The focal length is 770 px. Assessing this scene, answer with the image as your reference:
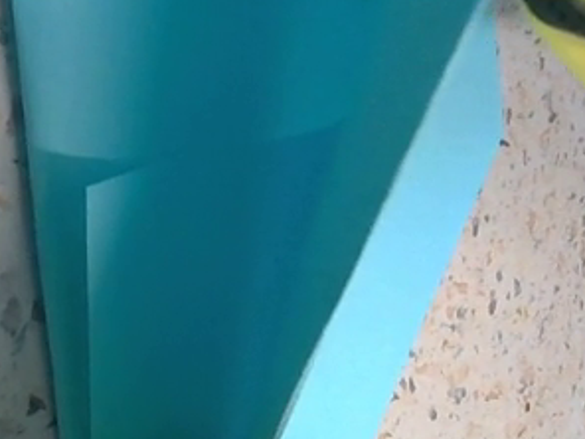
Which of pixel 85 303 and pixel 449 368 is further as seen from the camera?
pixel 449 368

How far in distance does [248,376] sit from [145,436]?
0.016m

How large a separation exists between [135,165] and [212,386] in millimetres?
29

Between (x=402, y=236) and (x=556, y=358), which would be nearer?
(x=402, y=236)

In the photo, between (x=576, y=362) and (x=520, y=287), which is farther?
(x=576, y=362)

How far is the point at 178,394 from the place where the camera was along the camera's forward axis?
90mm

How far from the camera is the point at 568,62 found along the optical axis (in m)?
0.086

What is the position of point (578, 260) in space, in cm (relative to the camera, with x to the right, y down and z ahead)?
(6.3, 0.9, 17.6)

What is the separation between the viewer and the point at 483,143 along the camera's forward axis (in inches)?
5.66

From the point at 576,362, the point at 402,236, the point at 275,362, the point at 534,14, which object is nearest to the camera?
the point at 534,14

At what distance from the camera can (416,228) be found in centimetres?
13.0

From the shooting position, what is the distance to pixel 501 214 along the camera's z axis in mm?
149

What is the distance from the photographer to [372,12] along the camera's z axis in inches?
4.01

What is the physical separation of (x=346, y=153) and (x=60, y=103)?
0.125 feet

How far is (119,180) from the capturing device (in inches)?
3.28

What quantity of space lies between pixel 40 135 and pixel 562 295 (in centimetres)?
12.8

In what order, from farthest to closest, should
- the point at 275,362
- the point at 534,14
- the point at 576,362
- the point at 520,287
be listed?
1. the point at 576,362
2. the point at 520,287
3. the point at 275,362
4. the point at 534,14

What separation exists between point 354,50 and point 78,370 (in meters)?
0.053

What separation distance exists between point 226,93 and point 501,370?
0.288 feet

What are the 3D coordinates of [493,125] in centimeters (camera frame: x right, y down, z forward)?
(3.7, -1.7, 14.6)

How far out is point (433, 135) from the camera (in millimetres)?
133

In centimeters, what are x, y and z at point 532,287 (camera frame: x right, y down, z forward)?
(4.8, 1.4, 16.0)

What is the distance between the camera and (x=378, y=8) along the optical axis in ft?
0.334
